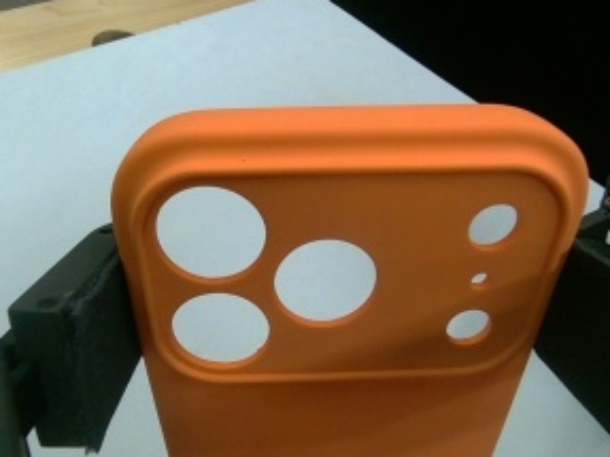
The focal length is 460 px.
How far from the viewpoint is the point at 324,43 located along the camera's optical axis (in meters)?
0.48

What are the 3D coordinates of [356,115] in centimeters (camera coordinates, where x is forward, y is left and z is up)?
(6.2, -0.7, 1.5)

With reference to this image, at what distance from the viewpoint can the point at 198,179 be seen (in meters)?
0.06

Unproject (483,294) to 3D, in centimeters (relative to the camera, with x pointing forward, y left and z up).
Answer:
(7.2, -2.7, -1.0)

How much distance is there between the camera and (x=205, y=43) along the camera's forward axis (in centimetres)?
41.8

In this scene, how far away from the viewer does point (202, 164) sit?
0.200ft

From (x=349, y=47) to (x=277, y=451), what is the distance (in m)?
0.46

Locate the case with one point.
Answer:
[345, 300]

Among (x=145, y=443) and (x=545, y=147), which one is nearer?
(x=545, y=147)

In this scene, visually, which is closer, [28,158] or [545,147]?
[545,147]

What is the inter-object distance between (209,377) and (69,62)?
355mm

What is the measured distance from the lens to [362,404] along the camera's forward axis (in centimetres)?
8.3

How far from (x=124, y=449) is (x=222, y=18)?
39.5 centimetres

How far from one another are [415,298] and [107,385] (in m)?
0.05

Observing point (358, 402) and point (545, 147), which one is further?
point (358, 402)

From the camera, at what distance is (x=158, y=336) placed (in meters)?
0.08

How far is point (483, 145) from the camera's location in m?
0.06

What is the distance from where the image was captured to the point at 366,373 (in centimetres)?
7.9
